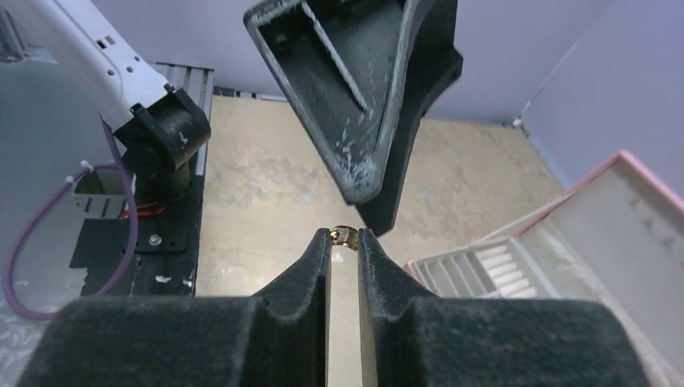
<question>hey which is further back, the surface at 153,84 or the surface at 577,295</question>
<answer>the surface at 577,295</answer>
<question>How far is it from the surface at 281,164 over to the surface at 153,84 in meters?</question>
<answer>~0.235 m</answer>
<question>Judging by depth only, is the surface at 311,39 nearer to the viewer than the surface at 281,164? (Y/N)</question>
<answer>Y</answer>
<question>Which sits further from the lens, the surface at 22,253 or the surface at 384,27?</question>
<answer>the surface at 22,253</answer>
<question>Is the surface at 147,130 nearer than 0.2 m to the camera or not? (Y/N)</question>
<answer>N</answer>
